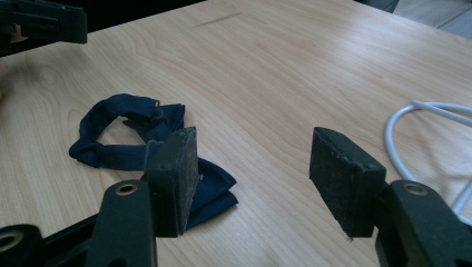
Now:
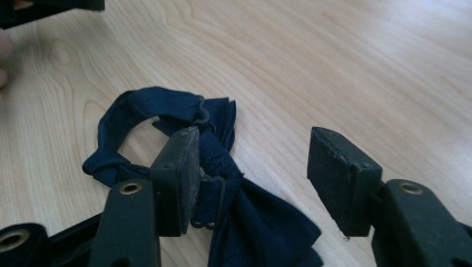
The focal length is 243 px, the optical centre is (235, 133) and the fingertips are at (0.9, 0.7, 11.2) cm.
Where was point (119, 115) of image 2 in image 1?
[96, 116]
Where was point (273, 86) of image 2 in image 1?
[215, 95]
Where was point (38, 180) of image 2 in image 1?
[32, 166]
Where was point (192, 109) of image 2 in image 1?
[150, 109]
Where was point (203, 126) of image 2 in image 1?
[159, 120]
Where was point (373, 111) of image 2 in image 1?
[285, 109]
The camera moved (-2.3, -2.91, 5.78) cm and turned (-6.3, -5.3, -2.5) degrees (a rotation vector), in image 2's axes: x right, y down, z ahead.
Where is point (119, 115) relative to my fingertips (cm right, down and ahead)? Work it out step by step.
In image 1: (96, 116)
Lens distortion: small
Without the rotation = (96, 116) rotated by (6.3, 5.3, 2.5) degrees = (124, 85)
Shift in y = 85 - 115 = -30 px
Pixels from centre = 85 - 133 = -48 px
Depth = (focal length * move down - pixels from centre * move ahead) / shift = (243 * (-2.91) - (-48) * 5.78) / (-30) = (-707.13 - (-277.44)) / (-30) = -429.69 / (-30) = 14.3 cm
Right of the camera = (x - centre x) * depth / focal length = (119 - 235) * 14.3 / 243 = -6.8 cm
Down from the camera = (y - centre y) * depth / focal length = (115 - 133) * 14.3 / 243 = -1.1 cm
From the fingertips = (right, down, depth) - fingertips = (-6.8, -1.1, 14.3) - (0.9, 0.7, 11.2) = (-7.7, -1.8, 3.1) cm
Between the fingers? no
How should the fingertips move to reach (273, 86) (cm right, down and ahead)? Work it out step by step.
In image 1: (215, 95)
Lens distortion: small
Without the rotation = (215, 95) rotated by (6.3, 5.3, 2.5) degrees = (240, 67)
Shift in x = 240 - 273 = -33 px
Pixels from centre = 240 - 235 = 5 px
Depth = (focal length * move right - pixels from centre * move ahead) / shift = (243 * (-2.3) - 5 * 5.78) / (-33) = (-558.9 - 28.9) / (-33) = -587.8 / (-33) = 17.8 cm
Right of the camera = (x - centre x) * depth / focal length = (273 - 235) * 17.8 / 243 = 2.8 cm
Down from the camera = (y - centre y) * depth / focal length = (86 - 133) * 17.8 / 243 = -3.4 cm
From the fingertips = (right, down, depth) - fingertips = (2.8, -3.4, 17.8) - (0.9, 0.7, 11.2) = (1.9, -4.1, 6.6) cm
Between the fingers? no
